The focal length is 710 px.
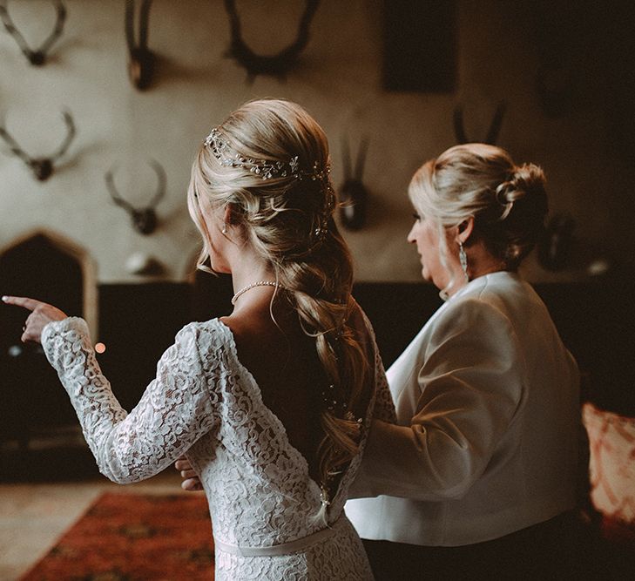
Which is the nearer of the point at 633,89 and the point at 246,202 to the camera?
the point at 246,202

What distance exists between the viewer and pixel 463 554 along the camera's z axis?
163 cm

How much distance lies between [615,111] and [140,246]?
4437 mm

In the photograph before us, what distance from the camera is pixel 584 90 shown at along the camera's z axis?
6363 mm

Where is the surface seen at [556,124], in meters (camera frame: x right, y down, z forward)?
(2.16, -1.50, 6.39)

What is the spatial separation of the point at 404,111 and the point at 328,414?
5.47 metres

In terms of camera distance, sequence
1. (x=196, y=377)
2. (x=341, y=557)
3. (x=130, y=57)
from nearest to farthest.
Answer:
(x=196, y=377) < (x=341, y=557) < (x=130, y=57)

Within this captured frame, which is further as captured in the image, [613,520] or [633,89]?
[633,89]

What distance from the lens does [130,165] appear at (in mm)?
6324

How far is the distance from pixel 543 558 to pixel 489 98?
17.5 ft

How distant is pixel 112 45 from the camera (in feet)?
20.7

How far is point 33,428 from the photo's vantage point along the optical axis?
6.32 m

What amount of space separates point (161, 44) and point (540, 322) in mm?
5490

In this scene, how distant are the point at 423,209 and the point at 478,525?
783 millimetres

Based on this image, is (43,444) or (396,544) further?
(43,444)

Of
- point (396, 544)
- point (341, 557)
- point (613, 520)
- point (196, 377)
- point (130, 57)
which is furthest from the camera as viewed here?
point (130, 57)

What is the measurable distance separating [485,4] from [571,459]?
550cm

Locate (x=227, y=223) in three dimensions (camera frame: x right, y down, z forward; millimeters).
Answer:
(-165, -124, 1303)

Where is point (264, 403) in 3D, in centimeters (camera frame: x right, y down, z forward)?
(-9, 20, 122)

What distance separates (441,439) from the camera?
1.47 meters

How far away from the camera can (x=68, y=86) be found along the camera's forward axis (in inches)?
248

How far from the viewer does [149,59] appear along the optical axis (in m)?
6.24

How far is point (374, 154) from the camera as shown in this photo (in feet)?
20.9
